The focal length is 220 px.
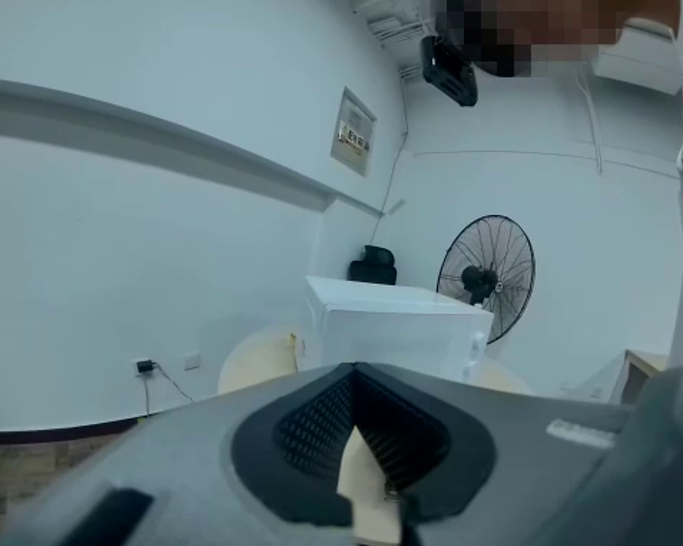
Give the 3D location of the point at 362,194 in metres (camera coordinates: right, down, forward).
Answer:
(0.167, -0.616, 1.612)

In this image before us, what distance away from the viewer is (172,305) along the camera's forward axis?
0.885 metres

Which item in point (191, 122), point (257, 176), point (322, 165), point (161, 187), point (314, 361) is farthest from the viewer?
point (322, 165)

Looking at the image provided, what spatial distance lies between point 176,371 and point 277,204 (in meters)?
1.093

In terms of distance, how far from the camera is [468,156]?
1527 mm

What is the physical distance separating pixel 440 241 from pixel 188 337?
6.250ft

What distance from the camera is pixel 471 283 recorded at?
1142 millimetres

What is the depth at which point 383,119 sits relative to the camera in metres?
1.603

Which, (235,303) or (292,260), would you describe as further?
(292,260)

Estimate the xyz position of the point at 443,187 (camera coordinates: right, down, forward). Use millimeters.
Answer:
(888, -747, 1690)

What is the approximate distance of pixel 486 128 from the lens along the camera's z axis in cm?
140.5

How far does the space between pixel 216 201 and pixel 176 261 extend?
0.347 metres

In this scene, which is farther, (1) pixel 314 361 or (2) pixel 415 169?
(2) pixel 415 169

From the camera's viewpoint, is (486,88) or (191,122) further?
(486,88)

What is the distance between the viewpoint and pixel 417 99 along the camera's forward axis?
1739 millimetres

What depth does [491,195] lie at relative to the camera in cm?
145.0

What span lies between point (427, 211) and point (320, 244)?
1.012 meters

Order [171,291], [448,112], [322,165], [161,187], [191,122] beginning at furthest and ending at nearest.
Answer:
[448,112]
[322,165]
[171,291]
[161,187]
[191,122]

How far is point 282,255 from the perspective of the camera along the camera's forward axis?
4.410 feet

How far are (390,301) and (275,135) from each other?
0.995m

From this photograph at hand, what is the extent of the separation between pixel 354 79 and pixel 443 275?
1525 millimetres

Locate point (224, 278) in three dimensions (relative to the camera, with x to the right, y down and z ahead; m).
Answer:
(-0.624, 0.035, 1.074)

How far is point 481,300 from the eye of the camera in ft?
3.730
